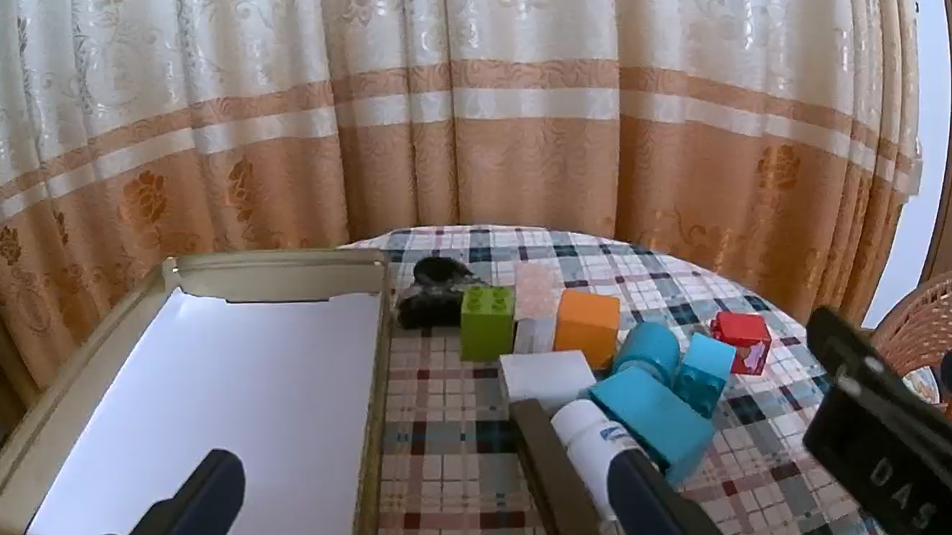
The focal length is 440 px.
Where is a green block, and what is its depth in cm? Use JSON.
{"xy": [488, 323], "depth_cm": 27.4}
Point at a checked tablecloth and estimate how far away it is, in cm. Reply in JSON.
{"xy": [459, 513], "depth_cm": 19.5}
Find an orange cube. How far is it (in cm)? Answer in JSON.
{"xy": [586, 328], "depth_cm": 25.5}
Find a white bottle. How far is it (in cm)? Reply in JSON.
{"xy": [588, 448], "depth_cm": 18.1}
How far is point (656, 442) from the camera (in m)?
0.179
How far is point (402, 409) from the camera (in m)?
0.258
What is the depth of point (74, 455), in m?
0.193
